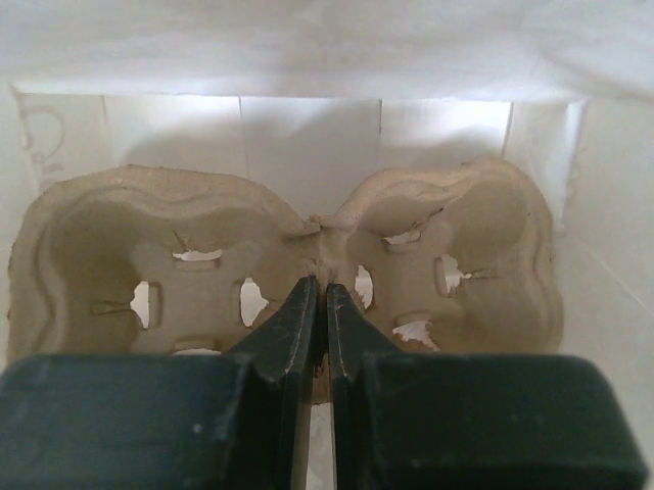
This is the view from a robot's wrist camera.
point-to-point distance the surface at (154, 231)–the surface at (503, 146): 18.3 centimetres
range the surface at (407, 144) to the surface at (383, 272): 8.0 centimetres
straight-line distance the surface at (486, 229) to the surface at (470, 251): 1.4 centimetres
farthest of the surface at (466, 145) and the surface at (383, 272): The surface at (466, 145)
